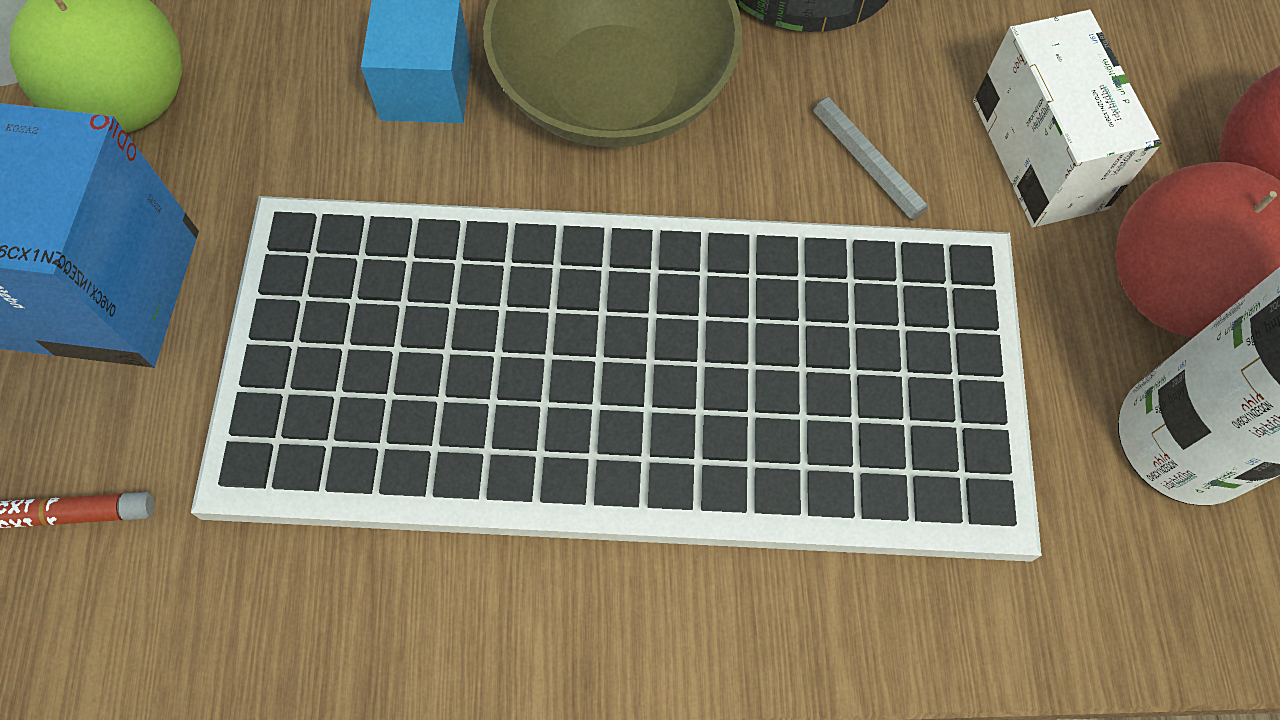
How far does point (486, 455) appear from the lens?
1.262ft

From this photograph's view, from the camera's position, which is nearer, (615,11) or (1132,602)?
(1132,602)

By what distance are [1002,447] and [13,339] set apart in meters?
0.37

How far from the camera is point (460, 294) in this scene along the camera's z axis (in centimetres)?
40.6

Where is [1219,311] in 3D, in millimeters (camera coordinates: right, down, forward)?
(207, -17, 380)

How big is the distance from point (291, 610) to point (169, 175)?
19.3 cm

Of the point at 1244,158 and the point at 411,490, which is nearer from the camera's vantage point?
the point at 411,490

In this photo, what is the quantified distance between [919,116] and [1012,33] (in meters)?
0.06

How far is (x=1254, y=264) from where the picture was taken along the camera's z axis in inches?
14.58

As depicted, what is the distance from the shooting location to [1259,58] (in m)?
0.47

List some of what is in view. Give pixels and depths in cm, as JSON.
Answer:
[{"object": "keyboard", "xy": [625, 380], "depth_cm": 39.3}, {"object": "block", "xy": [417, 60], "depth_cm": 42.5}]

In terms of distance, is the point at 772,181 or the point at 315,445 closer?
the point at 315,445

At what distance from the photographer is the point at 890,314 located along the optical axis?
405mm

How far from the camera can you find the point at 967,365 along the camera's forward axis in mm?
398

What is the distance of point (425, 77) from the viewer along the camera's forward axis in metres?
0.43

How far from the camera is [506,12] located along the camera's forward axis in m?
0.45

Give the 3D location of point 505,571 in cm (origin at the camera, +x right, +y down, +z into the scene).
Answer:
(-4.8, 7.6, 38.3)

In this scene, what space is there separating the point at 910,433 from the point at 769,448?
53mm
